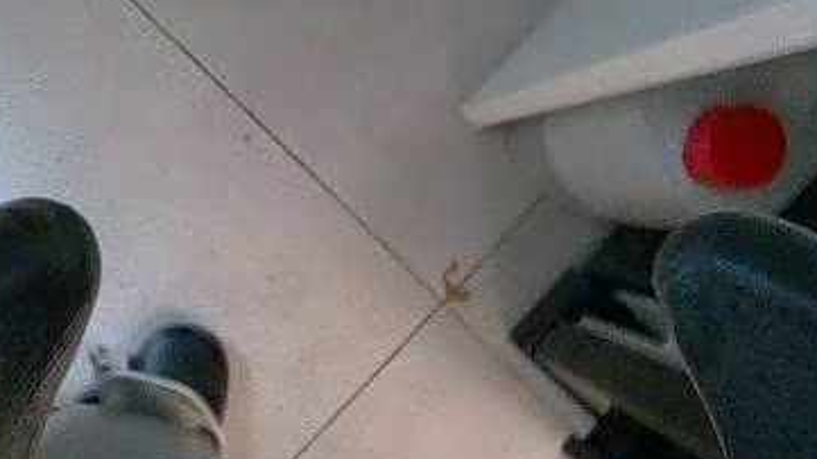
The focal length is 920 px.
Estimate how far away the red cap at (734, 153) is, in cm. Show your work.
Actual size ≈ 3.9 cm
Edge pixels: (734, 105), (734, 188)
Size in pixels = 188 − 105 = 83 px
Depth = focal length × actual size ÷ size in pixels = 920 × 3.9 ÷ 83 = 43.2 cm
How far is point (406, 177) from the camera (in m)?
0.64
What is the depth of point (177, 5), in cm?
62.0
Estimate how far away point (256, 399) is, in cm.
64.2
